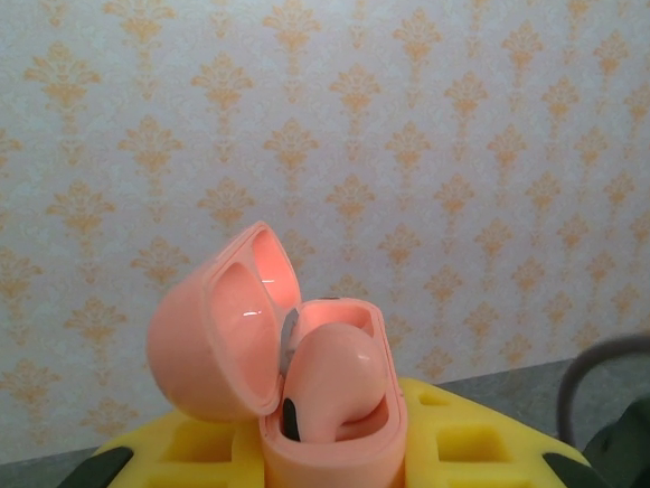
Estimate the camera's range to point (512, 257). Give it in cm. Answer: 62.3 cm.
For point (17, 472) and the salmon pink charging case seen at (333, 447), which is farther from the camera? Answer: Point (17, 472).
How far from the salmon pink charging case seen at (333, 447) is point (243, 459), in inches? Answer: 0.5 in.
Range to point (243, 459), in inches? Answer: 2.4 in.
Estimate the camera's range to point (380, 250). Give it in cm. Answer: 55.4 cm.
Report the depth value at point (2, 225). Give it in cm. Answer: 42.2 cm.
